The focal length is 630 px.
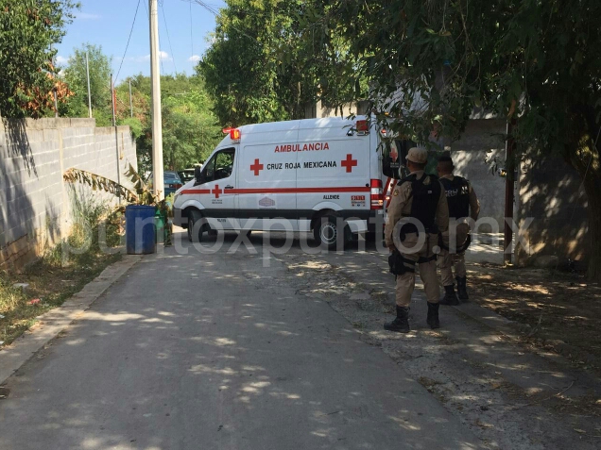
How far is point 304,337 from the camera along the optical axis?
6359 mm

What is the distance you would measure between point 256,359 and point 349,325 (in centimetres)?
151

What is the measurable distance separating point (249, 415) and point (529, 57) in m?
3.99

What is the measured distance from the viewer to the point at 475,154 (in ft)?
45.9

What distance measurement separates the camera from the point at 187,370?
211 inches

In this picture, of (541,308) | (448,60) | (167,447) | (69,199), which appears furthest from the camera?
(69,199)

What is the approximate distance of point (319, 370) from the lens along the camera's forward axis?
5.34m

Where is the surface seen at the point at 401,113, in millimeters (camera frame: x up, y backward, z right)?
(1126, -6315, 1016)

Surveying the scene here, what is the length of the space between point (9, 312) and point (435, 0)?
18.9 feet

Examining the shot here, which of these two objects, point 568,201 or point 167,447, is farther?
point 568,201

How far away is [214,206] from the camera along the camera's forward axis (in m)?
13.6

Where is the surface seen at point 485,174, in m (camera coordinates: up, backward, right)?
(1.14, -13.98, 4.13)

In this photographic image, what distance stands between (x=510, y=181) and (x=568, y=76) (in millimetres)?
3383

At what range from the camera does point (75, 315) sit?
24.2 feet

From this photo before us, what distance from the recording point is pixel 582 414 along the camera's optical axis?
14.5ft

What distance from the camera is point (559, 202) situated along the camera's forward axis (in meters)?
9.74

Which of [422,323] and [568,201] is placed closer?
[422,323]

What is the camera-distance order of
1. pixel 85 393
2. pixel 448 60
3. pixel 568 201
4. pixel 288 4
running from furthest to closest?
pixel 288 4, pixel 568 201, pixel 448 60, pixel 85 393

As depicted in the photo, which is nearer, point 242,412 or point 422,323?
point 242,412

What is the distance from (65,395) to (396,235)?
340 centimetres

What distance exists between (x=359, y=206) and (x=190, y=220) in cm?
423

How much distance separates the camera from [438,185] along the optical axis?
21.3ft

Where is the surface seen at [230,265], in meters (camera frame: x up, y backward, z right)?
(-0.71, -10.85, -1.22)
